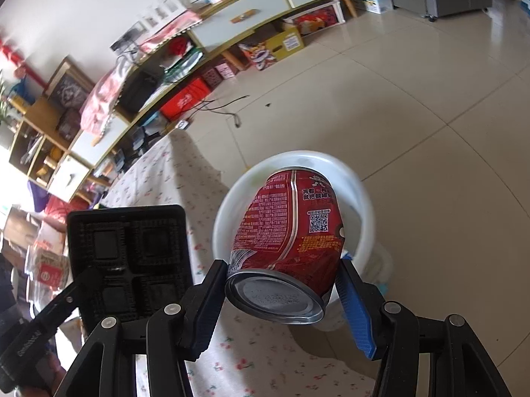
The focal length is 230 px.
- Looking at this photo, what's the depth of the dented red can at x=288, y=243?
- It's about 11.1 cm away.
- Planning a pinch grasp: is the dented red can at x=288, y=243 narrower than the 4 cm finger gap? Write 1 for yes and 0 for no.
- 0
